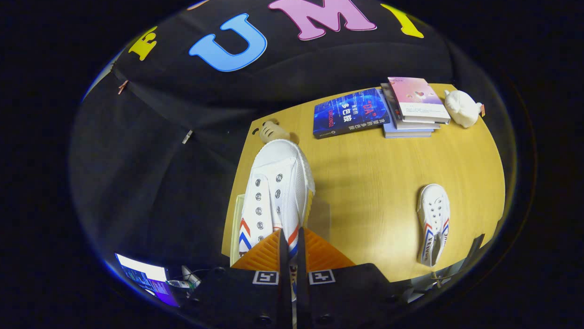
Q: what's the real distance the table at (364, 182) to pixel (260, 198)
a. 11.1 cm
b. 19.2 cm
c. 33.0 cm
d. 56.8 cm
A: c
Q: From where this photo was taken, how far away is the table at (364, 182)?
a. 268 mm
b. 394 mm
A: b
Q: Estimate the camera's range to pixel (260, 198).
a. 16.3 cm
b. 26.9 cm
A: a
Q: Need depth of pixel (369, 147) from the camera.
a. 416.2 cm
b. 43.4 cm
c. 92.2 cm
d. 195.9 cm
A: b
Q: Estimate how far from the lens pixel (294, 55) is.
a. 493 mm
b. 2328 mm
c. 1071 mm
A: a
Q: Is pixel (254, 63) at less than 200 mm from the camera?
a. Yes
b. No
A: b
